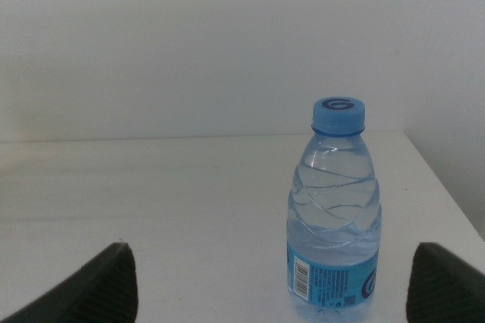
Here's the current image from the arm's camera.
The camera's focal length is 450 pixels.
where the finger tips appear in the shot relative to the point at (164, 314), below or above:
above
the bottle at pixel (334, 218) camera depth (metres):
0.28
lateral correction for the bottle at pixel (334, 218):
right
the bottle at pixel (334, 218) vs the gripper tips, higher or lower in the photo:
higher
